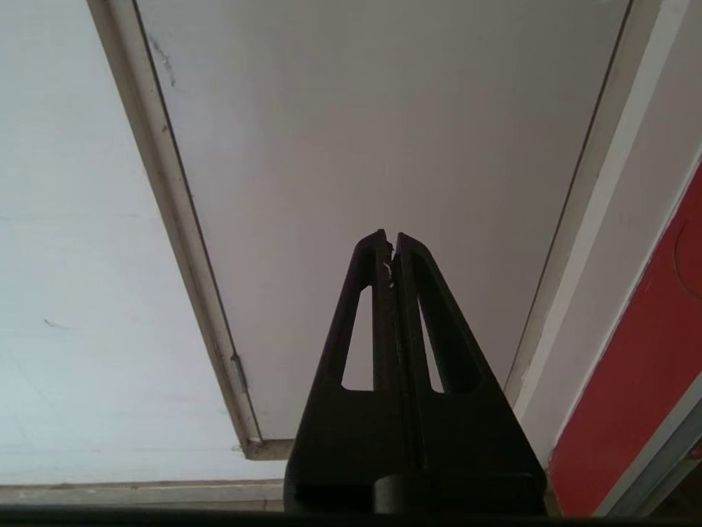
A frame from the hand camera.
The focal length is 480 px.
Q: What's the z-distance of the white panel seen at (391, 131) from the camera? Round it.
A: approx. 22 inches
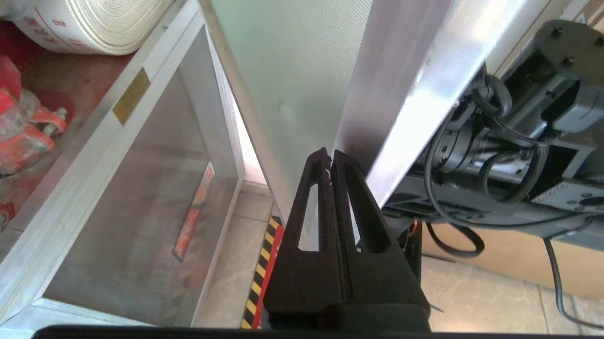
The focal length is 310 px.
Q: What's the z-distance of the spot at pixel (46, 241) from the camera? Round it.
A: approx. 14 inches
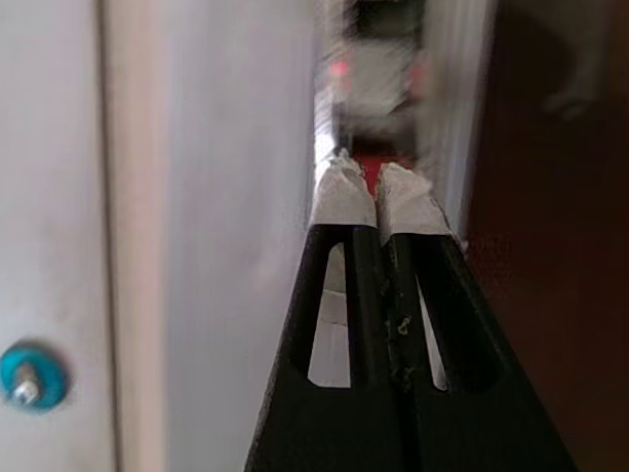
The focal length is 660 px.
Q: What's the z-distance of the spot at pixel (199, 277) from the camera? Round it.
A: approx. 15 inches
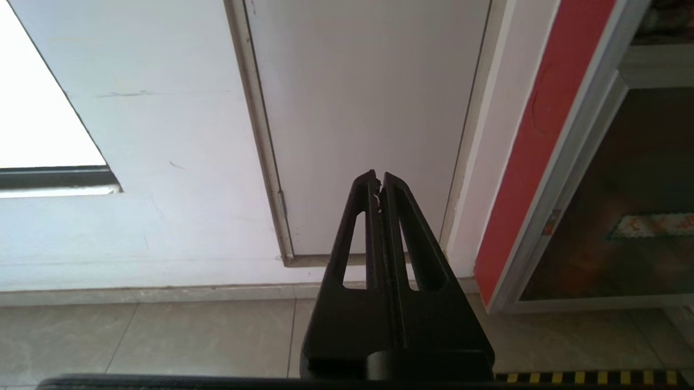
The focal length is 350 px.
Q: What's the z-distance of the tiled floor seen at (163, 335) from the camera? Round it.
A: approx. 47 inches
